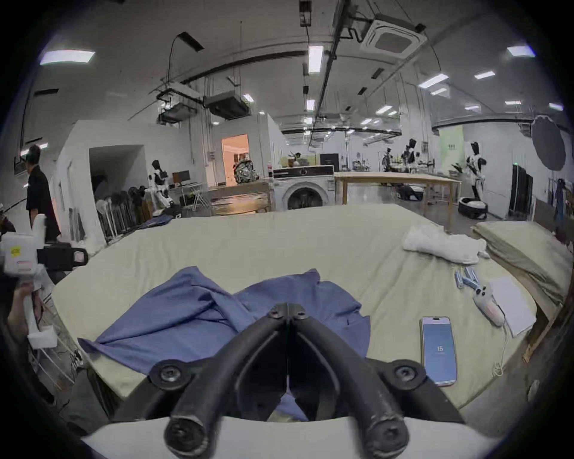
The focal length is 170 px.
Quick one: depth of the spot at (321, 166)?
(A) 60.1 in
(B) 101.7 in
(A) 60.1 in
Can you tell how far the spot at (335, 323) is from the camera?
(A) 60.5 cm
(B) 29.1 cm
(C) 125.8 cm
(B) 29.1 cm
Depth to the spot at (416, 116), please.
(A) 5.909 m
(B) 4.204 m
(B) 4.204 m
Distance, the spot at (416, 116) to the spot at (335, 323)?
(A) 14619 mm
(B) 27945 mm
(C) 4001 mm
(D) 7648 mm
(D) 7648 mm
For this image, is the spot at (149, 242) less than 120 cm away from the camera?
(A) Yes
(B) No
(A) Yes
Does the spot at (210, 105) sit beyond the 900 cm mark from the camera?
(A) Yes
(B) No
(B) No
